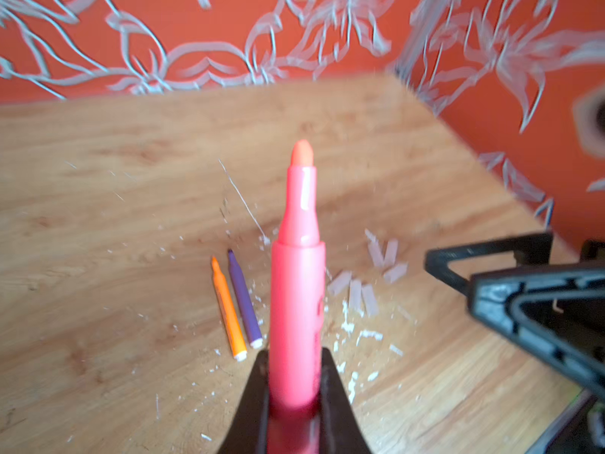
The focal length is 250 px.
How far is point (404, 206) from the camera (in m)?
0.465
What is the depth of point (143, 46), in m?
0.449
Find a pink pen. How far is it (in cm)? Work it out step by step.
Location: (298, 249)
Edges: (271, 282), (324, 283)
Size in the image = √((324 − 271)² + (283 − 282)²) = 53 px
Actual size ≈ 1.4 cm
Distance from the camera = focal length × actual size ÷ size in the image = 250 × 1.4 ÷ 53 = 6.6 cm
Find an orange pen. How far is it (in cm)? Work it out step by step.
Location: (238, 345)
Edges: (212, 256), (242, 360)
Size in the image = √((242 − 212)² + (360 − 256)²) = 108 px
Actual size ≈ 12.6 cm
Distance from the camera = focal length × actual size ÷ size in the image = 250 × 12.6 ÷ 108 = 29.2 cm
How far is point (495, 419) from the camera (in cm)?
30.5
